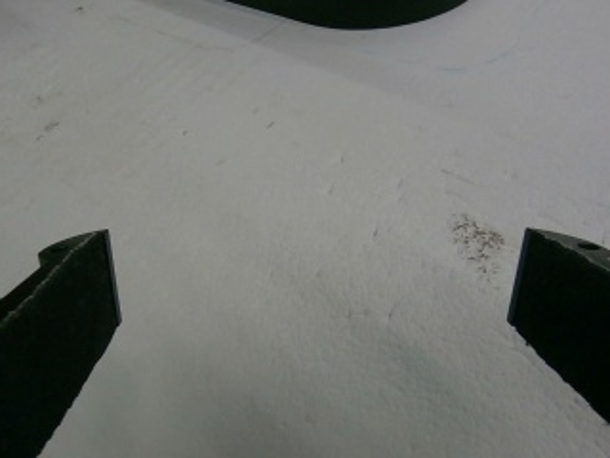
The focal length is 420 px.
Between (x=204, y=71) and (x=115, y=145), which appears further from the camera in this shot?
(x=204, y=71)

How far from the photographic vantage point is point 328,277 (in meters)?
0.15

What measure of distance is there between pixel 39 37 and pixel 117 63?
9.0 cm

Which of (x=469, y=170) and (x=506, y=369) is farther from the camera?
(x=469, y=170)

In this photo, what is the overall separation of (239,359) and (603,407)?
9.6 centimetres

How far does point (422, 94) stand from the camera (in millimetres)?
208

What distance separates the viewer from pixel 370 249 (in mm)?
158

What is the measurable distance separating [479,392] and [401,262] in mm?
48

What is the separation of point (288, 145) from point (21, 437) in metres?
0.16

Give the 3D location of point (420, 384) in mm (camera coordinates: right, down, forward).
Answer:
(35, 47, 129)

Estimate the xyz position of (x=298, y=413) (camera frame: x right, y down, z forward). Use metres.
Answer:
(-0.002, 0.056, 0.126)

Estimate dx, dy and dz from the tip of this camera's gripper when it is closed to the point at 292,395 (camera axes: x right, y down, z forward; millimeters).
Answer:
(-3, 46, 16)

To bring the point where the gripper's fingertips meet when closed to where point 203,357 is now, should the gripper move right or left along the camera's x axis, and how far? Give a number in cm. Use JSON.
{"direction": "left", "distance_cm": 3.3}

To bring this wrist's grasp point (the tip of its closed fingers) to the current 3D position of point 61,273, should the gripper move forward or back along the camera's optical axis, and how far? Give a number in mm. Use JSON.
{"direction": "back", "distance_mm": 41}

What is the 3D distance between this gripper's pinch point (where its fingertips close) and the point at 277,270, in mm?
45

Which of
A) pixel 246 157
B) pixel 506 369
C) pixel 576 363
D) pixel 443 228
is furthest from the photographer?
pixel 246 157

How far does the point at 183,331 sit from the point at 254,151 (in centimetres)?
9.0

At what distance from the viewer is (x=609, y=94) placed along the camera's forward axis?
19.6 cm

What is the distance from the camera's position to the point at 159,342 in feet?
0.47

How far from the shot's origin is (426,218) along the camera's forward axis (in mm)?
164

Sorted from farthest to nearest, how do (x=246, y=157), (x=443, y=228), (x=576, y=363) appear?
(x=246, y=157) > (x=443, y=228) > (x=576, y=363)

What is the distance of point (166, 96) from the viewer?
0.746 ft

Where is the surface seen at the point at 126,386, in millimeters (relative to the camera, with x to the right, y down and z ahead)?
(-60, 53, 134)

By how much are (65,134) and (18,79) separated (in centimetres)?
8.4

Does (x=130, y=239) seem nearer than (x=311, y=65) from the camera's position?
Yes

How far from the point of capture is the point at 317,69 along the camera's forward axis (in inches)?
8.98

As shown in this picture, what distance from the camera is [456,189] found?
0.17 metres
